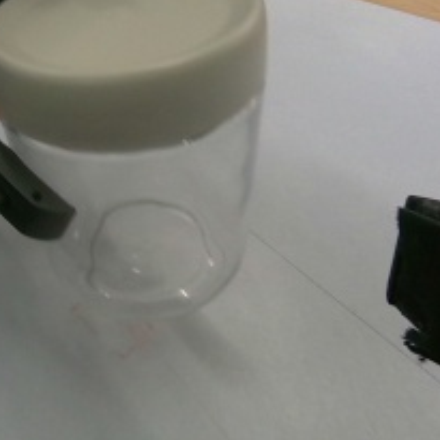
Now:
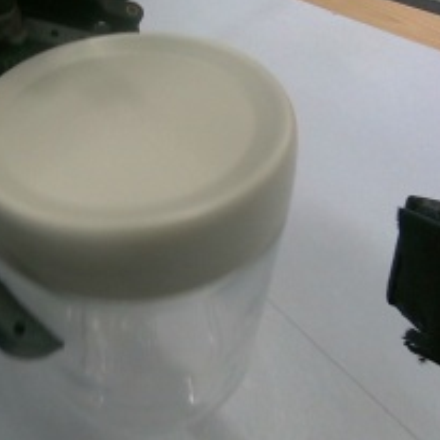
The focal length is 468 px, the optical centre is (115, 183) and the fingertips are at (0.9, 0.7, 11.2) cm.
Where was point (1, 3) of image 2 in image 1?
out of view
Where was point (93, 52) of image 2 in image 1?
out of view
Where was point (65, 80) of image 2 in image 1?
out of view
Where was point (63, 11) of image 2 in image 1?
out of view
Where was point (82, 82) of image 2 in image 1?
out of view
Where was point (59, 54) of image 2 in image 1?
out of view
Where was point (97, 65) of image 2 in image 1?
out of view
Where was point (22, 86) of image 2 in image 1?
[34, 2]
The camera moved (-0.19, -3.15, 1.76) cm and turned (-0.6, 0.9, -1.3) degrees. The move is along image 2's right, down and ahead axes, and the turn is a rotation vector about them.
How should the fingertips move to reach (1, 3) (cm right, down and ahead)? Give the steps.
Match in image 1: out of view, so can't triangulate
Depth by eye ≈ 14.6 cm
Right of the camera = (x − centre x) × depth ÷ focal length = (1 − 115) × 14.6 ÷ 468 = -3.6 cm
Down from the camera = (y − centre y) × depth ÷ focal length = (3 − 183) × 14.6 ÷ 468 = -5.6 cm
From the fingertips = (right, down, depth) − fingertips = (-3.6, -5.6, 14.6) − (0.9, 0.7, 11.2) = (-4.5, -6.3, 3.4) cm
Between the fingers? no
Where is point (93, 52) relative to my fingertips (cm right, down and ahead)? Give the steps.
Match in image 1: out of view, so can't triangulate
Depth by eye ≈ 13.0 cm
Right of the camera = (x − centre x) × depth ÷ focal length = (93 − 115) × 13.0 ÷ 468 = -0.6 cm
Down from the camera = (y − centre y) × depth ÷ focal length = (52 − 183) × 13.0 ÷ 468 = -3.6 cm
From the fingertips = (right, down, depth) − fingertips = (-0.6, -3.6, 13.0) − (0.9, 0.7, 11.2) = (-1.5, -4.3, 1.8) cm
Between the fingers? no
